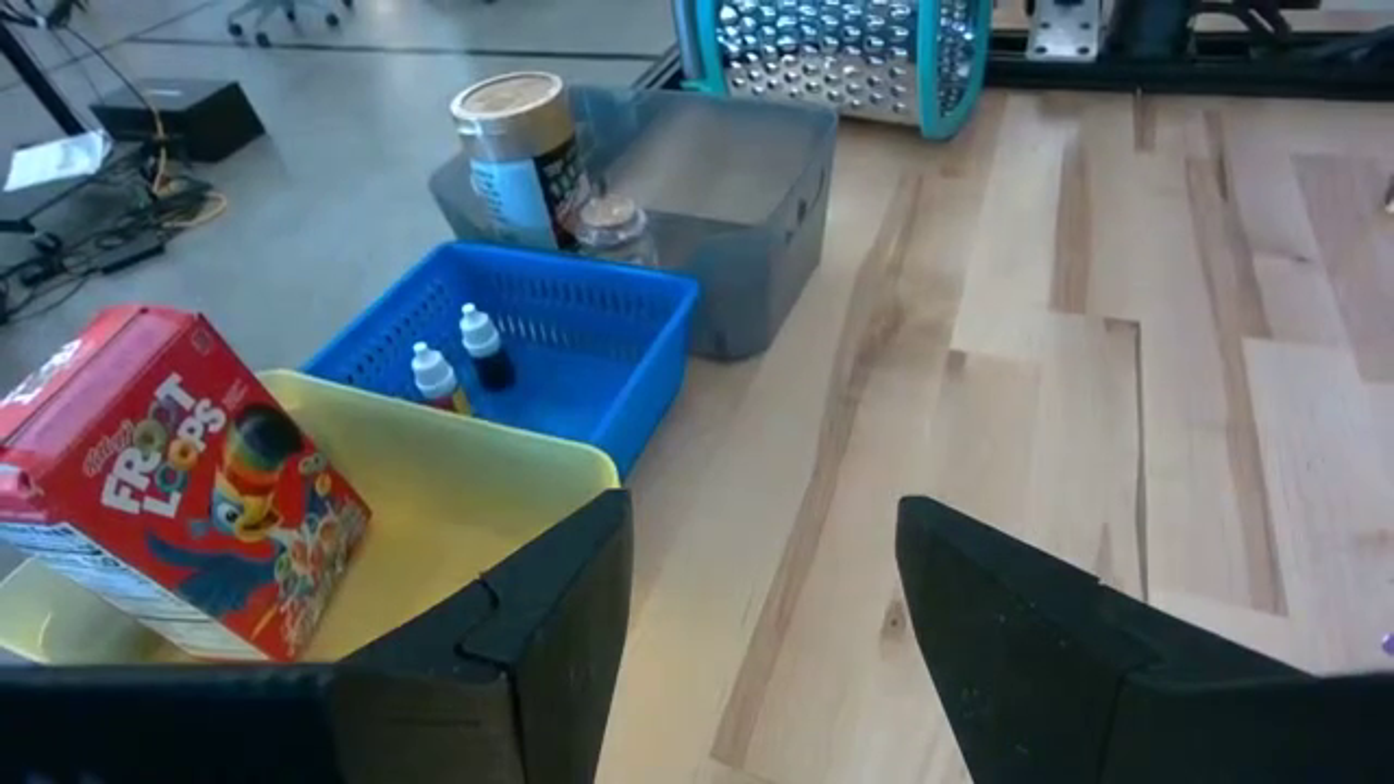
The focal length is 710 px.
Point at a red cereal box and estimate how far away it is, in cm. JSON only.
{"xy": [177, 499], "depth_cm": 22.4}
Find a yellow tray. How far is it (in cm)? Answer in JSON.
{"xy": [467, 482], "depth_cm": 29.4}
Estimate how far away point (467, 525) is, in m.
0.308
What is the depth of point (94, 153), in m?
2.530
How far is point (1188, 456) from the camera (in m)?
0.295
